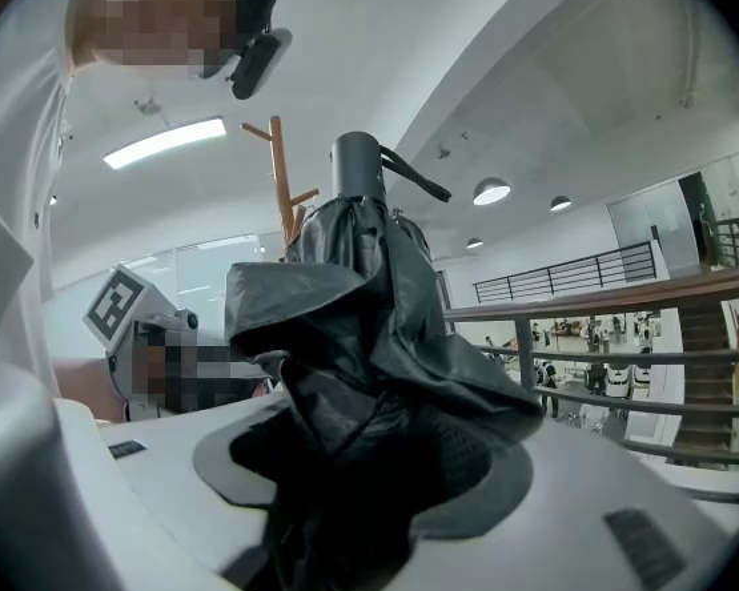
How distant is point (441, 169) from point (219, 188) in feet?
13.323

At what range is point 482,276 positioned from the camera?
7763 mm

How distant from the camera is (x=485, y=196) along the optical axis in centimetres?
257.5

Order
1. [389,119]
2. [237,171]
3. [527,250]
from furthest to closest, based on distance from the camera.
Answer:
[527,250]
[237,171]
[389,119]

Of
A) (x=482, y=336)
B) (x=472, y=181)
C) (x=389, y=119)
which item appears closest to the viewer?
(x=389, y=119)

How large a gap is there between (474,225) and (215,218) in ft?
23.180

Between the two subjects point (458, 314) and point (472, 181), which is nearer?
point (458, 314)

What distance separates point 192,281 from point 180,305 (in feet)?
1.236

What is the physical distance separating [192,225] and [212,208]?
0.399m

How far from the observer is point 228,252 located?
2.473 meters

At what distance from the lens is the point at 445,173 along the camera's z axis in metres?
3.760

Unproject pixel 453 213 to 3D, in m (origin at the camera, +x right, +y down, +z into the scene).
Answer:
(2.584, -2.490, 5.681)

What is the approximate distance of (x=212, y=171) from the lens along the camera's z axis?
2.037 meters

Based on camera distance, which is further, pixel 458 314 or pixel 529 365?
pixel 458 314

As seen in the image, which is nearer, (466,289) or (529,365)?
(529,365)

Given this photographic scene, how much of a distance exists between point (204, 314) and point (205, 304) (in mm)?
148

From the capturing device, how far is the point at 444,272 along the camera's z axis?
26.373 feet

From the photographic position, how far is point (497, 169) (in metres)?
3.692

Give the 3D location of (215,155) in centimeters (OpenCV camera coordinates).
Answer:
(-192.6, -176.7, 180.7)

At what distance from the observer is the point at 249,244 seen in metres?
2.600

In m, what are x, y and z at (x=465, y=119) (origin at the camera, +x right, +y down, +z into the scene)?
(1.485, -2.653, 2.296)

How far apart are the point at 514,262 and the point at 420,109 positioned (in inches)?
276.17

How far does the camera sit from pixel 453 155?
315.1cm
